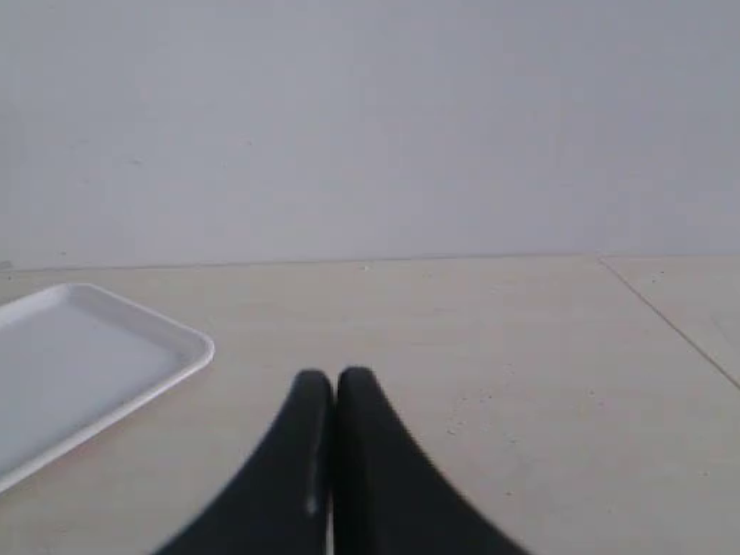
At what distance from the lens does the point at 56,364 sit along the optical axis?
0.52 metres

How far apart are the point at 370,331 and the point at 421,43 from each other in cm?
25.8

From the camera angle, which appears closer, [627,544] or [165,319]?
[627,544]

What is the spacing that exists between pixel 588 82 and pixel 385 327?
0.979 feet

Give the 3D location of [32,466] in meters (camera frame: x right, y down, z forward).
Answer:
(-0.199, 0.111, 0.420)

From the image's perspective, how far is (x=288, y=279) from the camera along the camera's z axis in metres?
0.67

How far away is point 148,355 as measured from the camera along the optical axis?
539 mm

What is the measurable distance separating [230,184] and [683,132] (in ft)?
1.44

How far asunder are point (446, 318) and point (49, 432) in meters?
0.32

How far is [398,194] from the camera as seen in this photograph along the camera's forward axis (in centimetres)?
68.7

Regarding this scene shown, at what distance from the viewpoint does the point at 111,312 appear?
1.932 ft

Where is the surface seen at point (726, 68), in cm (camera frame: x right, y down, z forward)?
(33.2, -19.6, 67.2)

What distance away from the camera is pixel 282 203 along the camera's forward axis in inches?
26.54

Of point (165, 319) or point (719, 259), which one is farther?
point (719, 259)

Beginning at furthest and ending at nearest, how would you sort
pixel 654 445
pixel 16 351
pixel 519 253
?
pixel 519 253 → pixel 16 351 → pixel 654 445

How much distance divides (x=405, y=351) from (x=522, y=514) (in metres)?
0.18

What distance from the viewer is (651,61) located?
65.8 cm

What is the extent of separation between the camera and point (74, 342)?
1.801 ft

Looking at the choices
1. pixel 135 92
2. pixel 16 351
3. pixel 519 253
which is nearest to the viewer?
pixel 16 351

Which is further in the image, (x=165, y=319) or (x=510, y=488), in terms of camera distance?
(x=165, y=319)

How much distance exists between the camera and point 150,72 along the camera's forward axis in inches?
23.62

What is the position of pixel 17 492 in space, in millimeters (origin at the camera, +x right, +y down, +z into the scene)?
(-201, 123, 409)

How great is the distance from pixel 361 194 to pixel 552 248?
0.21 m
